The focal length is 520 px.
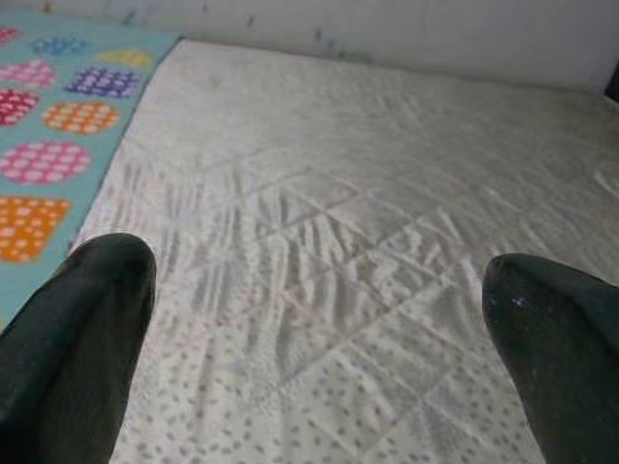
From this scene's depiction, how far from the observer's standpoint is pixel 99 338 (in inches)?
2.83

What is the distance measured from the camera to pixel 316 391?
49.9 cm

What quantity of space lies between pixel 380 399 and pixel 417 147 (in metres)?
0.637

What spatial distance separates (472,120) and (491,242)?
0.522 meters

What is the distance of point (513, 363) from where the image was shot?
93mm

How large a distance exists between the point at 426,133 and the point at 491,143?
14.5 centimetres

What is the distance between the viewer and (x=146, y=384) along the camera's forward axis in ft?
1.560

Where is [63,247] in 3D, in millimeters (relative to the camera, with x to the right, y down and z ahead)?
(-301, 19, 617)

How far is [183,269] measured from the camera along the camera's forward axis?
0.616 m

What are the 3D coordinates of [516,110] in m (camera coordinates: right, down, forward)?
(0.518, -0.305, 1.321)

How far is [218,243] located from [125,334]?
0.589 m

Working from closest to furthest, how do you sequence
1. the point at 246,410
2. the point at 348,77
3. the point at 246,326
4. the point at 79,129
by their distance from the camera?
the point at 246,410 → the point at 246,326 → the point at 79,129 → the point at 348,77

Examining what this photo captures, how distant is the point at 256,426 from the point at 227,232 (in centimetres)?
29.8

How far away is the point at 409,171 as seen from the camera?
0.931 meters

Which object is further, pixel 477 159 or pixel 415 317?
pixel 477 159

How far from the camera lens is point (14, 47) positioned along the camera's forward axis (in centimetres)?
110.5

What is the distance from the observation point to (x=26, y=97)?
0.928 meters

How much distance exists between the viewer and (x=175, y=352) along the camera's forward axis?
51.0cm

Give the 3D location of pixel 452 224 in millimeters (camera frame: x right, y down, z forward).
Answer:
(218, -11, 803)

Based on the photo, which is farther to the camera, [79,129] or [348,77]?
[348,77]

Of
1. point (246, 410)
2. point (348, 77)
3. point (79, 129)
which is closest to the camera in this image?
point (246, 410)

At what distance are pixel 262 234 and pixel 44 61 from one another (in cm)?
72.3

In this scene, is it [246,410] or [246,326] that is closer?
[246,410]
